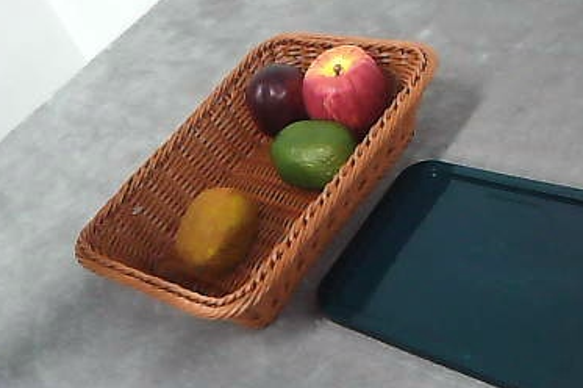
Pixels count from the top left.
### Counting sideways only, which of the red apple at pixel (344, 86) or the small rounded orange-brown fruit at pixel (218, 227) sits farther from the left side of the frame?
The red apple.

### Numbering the items starting from the image's right edge, which gets number 1, the small rounded orange-brown fruit at pixel (218, 227) or the red apple at pixel (344, 86)?
The red apple.

